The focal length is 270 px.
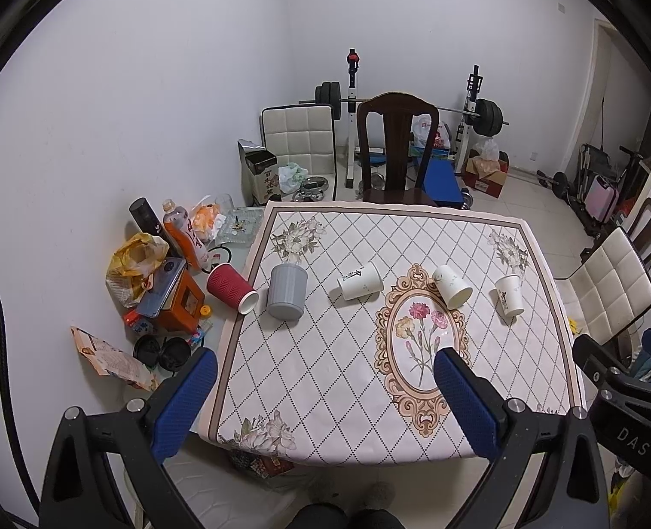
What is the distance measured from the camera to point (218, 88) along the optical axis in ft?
2.69

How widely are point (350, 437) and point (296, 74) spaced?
7.682 feet

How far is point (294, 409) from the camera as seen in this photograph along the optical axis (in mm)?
450

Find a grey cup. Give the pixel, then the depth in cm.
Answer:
(286, 292), 54.0 cm

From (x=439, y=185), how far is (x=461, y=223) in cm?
110.1

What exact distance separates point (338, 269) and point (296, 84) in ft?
6.38

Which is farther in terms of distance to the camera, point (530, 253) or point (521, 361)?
point (530, 253)

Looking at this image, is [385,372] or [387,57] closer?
[385,372]

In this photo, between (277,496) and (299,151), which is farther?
(299,151)

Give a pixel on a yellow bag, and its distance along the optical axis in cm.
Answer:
[137, 255], 50.8 cm

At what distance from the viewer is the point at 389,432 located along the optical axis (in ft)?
1.34

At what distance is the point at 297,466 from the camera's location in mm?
607

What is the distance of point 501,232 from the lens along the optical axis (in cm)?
71.2

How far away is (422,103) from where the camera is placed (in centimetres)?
105.7

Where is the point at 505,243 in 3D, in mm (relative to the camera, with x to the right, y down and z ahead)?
(562, -71, 681)

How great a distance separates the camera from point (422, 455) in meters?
0.37

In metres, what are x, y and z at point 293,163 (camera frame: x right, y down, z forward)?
(-0.175, -0.561, 1.384)

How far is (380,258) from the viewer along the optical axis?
2.206 feet

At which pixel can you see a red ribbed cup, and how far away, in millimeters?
(230,288), 559 millimeters

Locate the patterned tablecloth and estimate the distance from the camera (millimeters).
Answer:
(322,367), 503 millimeters

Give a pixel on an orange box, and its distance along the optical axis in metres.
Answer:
[180,303], 0.517 metres

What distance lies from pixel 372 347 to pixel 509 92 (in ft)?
8.46

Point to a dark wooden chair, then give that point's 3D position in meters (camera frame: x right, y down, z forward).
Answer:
(397,148), at (0.368, -0.594, 1.222)
